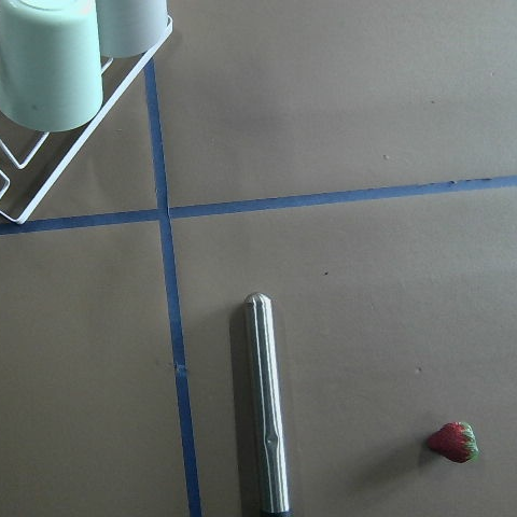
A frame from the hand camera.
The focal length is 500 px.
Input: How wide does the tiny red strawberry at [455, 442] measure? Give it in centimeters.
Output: 4 cm wide.
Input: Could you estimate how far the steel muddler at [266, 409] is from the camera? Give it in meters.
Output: Roughly 0.41 m.
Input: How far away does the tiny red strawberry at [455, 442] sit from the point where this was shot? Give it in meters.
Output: The camera is 0.40 m from the tiny red strawberry at [455, 442].
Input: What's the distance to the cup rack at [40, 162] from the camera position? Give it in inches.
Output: 17 in or so.
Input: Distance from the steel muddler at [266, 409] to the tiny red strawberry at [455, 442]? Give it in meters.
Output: Looks like 0.15 m.
